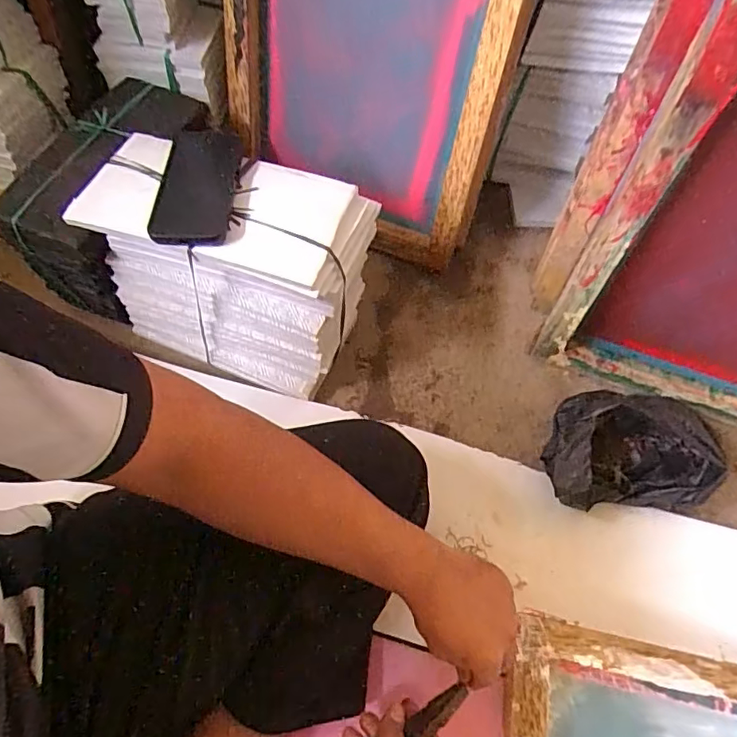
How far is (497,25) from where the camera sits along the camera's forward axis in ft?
1.911

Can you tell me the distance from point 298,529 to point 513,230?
2.086 ft

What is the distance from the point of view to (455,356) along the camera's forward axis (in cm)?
76.5

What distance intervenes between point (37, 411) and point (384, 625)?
17.09 inches

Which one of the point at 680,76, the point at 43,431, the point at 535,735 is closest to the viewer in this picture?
the point at 43,431

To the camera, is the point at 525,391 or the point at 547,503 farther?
the point at 525,391

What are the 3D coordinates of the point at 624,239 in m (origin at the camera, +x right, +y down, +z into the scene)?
(0.266, -0.134, 0.549)

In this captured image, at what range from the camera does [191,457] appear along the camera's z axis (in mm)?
383

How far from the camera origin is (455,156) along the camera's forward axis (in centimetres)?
70.0

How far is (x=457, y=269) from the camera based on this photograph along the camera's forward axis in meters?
0.815

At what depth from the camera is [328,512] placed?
0.430m

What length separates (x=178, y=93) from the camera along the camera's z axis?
729mm

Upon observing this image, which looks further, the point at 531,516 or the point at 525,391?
the point at 525,391

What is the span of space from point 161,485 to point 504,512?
423 millimetres

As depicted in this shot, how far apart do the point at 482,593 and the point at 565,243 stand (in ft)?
1.528

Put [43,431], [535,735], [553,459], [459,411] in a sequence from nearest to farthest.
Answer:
1. [43,431]
2. [535,735]
3. [553,459]
4. [459,411]

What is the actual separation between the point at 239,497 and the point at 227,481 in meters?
0.017

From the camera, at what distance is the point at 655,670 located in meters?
0.537

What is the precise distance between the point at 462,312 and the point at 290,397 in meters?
0.289

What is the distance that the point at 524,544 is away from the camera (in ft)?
2.081

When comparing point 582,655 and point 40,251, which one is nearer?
point 582,655

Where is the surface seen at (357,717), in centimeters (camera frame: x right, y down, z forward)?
(-1.1, 34.3, 51.9)

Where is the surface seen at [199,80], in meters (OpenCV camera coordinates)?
(-0.232, -0.395, 0.724)
